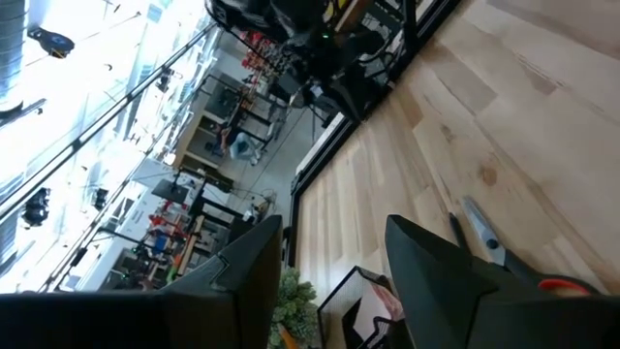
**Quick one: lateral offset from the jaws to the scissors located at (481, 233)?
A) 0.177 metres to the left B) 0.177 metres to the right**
B

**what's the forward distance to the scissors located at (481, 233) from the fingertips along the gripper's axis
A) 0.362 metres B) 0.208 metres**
B

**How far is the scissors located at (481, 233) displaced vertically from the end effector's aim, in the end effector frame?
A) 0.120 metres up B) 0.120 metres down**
B

